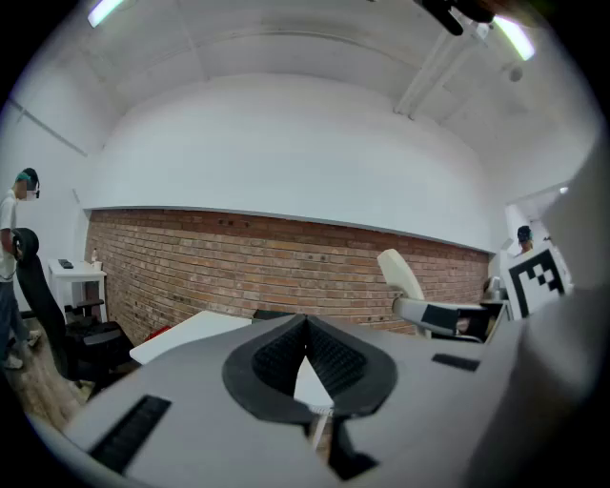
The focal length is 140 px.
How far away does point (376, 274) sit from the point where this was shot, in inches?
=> ~38.9 in
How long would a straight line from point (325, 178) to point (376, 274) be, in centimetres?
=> ~76.0 cm
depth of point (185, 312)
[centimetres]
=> ~82.5 cm
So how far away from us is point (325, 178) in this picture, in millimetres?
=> ~874 mm
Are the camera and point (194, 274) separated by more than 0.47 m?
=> yes
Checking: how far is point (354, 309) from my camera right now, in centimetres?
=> ~94.2 cm
